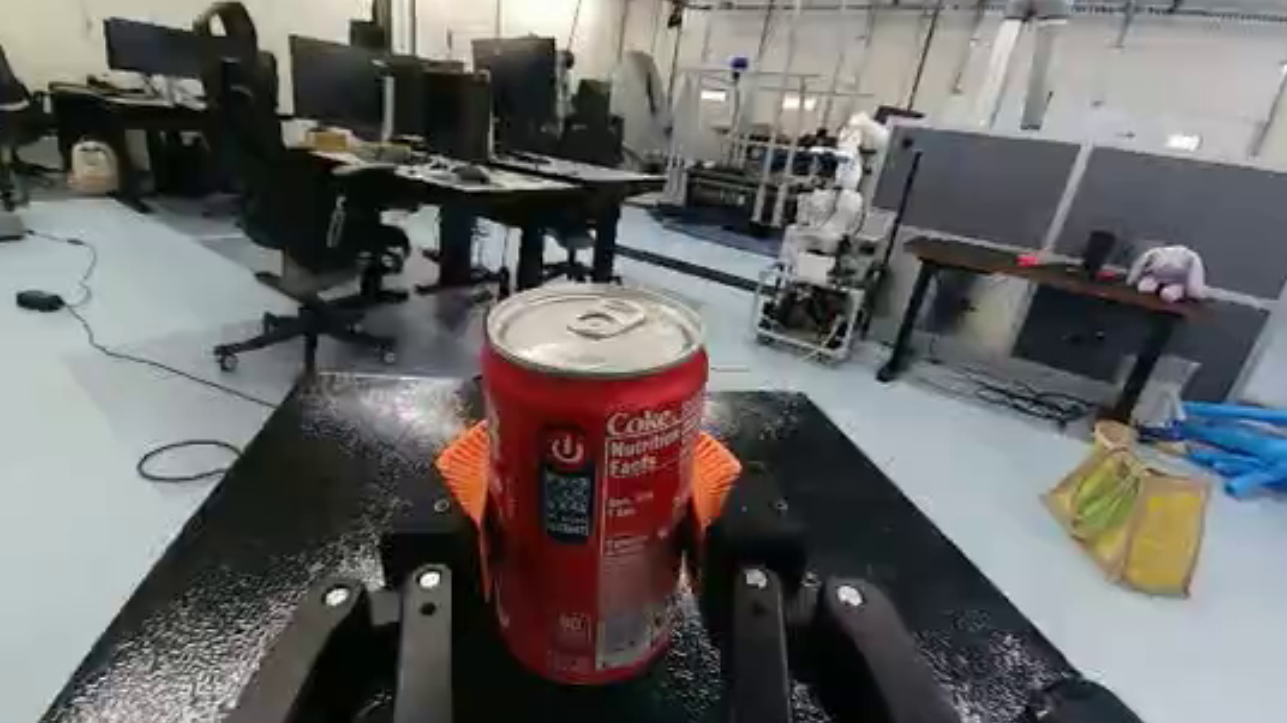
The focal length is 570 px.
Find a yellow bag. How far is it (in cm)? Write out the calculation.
Location: (1134, 515)
Edges: (1101, 566), (1166, 471)
Span in pixels = √((1166 - 1101)² + (566 - 471)²) = 115 px
True span ≈ 32.5 cm
Distance from the camera = focal length · true span / span in pixels = 570 · 32.5 / 115 = 161.1 cm
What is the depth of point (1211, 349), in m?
2.50
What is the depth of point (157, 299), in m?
2.66
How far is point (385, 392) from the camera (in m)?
0.49
